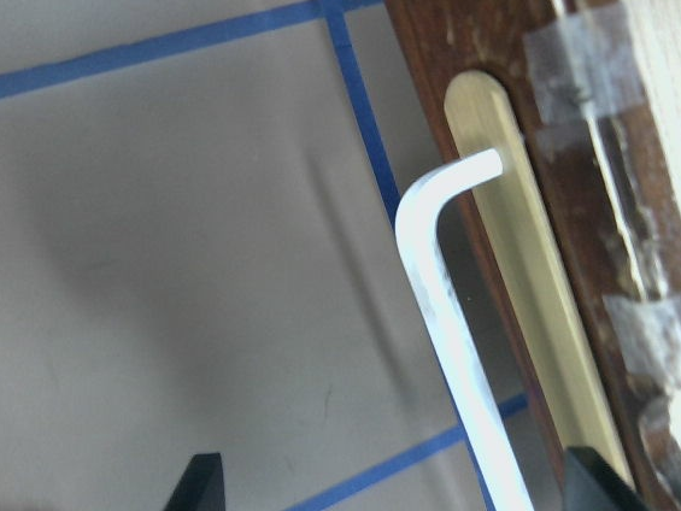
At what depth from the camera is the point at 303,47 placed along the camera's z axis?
0.281m

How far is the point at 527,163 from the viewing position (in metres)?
0.139

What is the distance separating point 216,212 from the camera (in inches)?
10.67

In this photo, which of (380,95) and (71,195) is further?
(380,95)

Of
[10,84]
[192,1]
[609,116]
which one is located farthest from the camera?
[192,1]

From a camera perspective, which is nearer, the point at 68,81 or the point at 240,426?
the point at 68,81

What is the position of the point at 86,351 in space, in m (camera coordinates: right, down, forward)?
(-0.116, 0.044, 0.255)

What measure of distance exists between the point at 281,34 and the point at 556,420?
21.4 centimetres

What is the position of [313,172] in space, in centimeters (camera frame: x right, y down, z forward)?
(-1.3, -4.2, 28.5)

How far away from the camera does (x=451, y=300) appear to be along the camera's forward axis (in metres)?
0.150

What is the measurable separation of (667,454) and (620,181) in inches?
3.07

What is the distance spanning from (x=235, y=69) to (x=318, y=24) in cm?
4.9

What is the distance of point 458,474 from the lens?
1.039ft

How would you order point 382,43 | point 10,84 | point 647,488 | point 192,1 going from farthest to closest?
point 382,43 > point 192,1 > point 10,84 > point 647,488

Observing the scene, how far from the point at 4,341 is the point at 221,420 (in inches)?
4.05

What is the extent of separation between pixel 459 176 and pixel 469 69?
0.091 feet

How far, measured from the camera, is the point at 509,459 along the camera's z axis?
0.520 feet

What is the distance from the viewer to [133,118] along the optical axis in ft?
0.848

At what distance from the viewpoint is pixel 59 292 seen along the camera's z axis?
9.89 inches

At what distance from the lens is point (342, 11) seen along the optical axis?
0.287m

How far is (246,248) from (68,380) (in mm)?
100

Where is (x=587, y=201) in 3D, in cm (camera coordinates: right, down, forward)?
(5.7, -1.2, 12.8)

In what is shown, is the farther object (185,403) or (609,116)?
(185,403)
